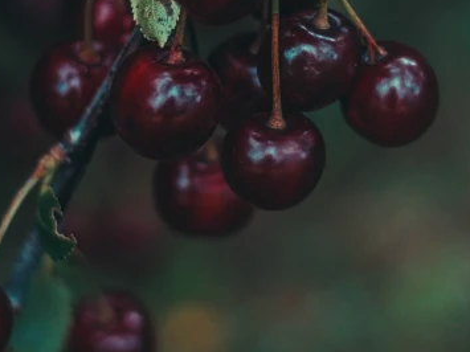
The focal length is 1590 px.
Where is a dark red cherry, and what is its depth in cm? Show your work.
Pixel: (164, 102)
Edge pixels: (133, 53), (195, 148)
Apparent size = sqrt((195 - 133)^2 + (148 - 53)^2) = 113 px
True size ≈ 2.0 cm
Distance from the camera = focal length * true size / apparent size = 1590 * 2.0 / 113 = 28.1 cm
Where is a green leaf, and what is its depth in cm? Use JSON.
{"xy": [43, 323], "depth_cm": 34.1}
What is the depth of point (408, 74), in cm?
30.2
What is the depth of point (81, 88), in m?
0.32
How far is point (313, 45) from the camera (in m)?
0.29
